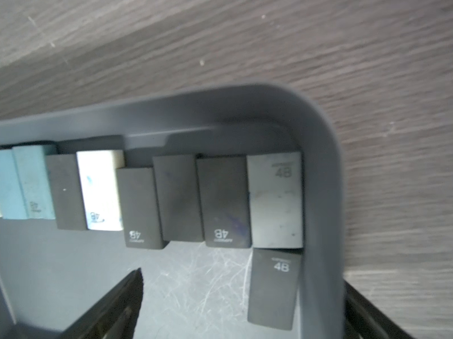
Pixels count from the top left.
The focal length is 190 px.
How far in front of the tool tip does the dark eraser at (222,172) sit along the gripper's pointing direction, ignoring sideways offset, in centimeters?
2.4 cm
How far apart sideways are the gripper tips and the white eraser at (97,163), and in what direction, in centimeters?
8.2 cm left
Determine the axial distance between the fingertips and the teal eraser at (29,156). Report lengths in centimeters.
4.8 cm
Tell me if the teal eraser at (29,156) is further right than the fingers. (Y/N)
N
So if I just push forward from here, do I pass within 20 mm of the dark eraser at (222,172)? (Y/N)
N
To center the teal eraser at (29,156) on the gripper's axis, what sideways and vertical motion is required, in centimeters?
13.3 cm left and 4.2 cm up
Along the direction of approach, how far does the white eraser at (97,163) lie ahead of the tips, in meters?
0.038 m
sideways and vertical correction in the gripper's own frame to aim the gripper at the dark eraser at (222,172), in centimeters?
0.9 cm left and 4.4 cm up
